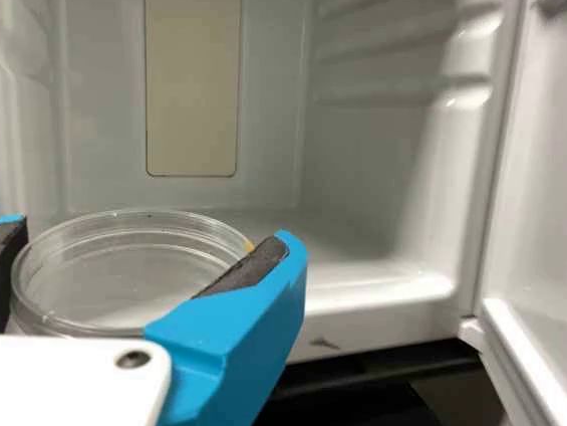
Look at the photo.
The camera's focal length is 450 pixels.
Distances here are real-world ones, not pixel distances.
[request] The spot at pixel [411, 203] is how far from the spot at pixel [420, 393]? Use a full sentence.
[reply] The actual distance between the spot at pixel [420, 393] and the spot at pixel [411, 203] is close to 13.9 centimetres.
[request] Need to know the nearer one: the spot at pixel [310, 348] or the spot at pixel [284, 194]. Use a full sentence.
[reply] Of the spot at pixel [310, 348] and the spot at pixel [284, 194], the shallower in depth is the spot at pixel [310, 348].
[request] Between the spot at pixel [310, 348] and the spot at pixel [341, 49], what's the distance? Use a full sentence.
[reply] The spot at pixel [310, 348] and the spot at pixel [341, 49] sit about 30.9 centimetres from each other.
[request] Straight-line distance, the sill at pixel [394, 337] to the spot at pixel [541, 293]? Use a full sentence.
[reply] The segment joining the sill at pixel [394, 337] and the spot at pixel [541, 293] has a length of 9.3 centimetres.
